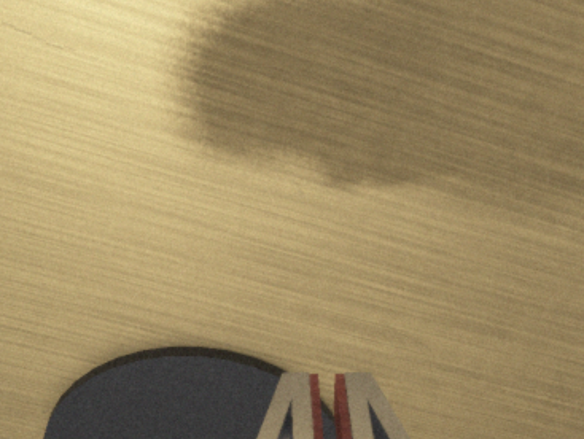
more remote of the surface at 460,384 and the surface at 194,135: the surface at 460,384
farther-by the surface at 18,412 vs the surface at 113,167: 49 millimeters
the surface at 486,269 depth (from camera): 216 millimeters
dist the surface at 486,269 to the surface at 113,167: 103 millimeters
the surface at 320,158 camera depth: 196 millimeters
